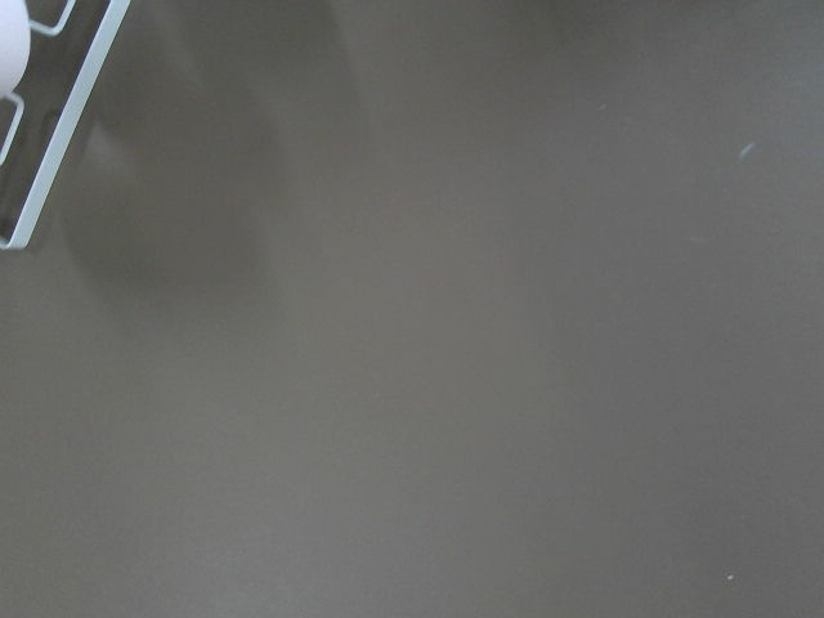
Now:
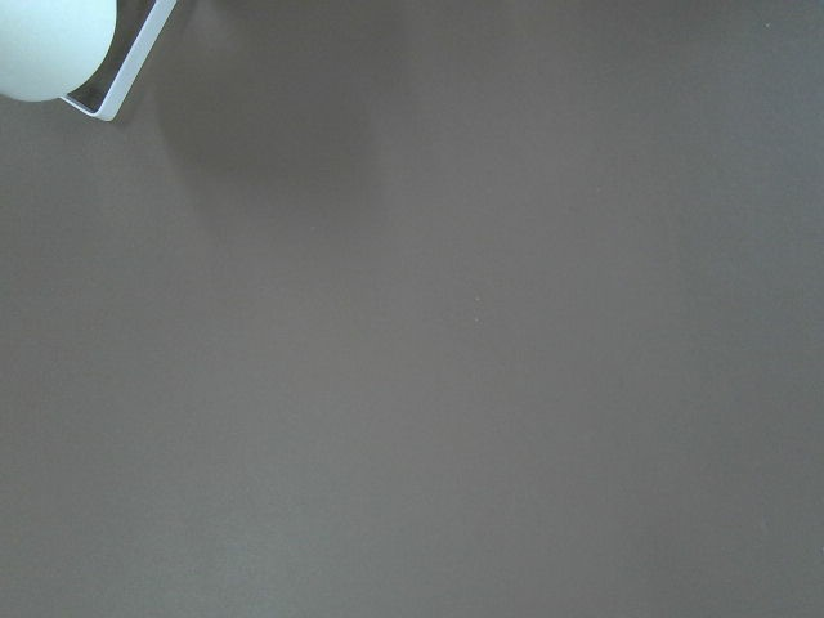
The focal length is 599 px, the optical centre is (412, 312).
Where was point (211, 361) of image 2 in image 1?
[189, 415]
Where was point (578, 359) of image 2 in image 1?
[535, 399]
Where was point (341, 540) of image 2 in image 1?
[320, 580]
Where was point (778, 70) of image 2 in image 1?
[707, 118]
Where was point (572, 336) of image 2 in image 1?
[528, 377]
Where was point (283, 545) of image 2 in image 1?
[265, 587]
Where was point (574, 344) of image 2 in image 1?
[530, 385]
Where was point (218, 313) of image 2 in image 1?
[193, 370]
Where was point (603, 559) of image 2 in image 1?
[570, 589]
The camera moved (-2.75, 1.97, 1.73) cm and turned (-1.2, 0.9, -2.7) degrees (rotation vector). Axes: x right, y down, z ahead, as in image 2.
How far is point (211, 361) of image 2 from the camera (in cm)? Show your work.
Match in image 1: (189, 415)
Lens distortion: small
With the camera's turn undone = (189, 415) rotated by (1.2, -0.9, 2.7) degrees = (175, 392)
Parallax in x = 175 - 211 = -36 px
Pixels from centre = 175 - 412 = -237 px
Depth = (focal length * move right - pixels from centre * move ahead) / parallax = (599 * (-2.75) - (-237) * 1.73) / (-36) = (-1647.25 - (-410.01)) / (-36) = -1237.24 / (-36) = 34.4 cm
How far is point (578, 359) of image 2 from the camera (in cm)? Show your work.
Match in image 1: (535, 399)
Lens distortion: small
With the camera's turn undone = (535, 399) rotated by (1.2, -0.9, 2.7) degrees = (521, 391)
Parallax in x = 521 - 578 = -57 px
Pixels from centre = 521 - 412 = 109 px
Depth = (focal length * move right - pixels from centre * move ahead) / parallax = (599 * (-2.75) - 109 * 1.73) / (-57) = (-1647.25 - 188.57) / (-57) = -1835.82 / (-57) = 32.2 cm
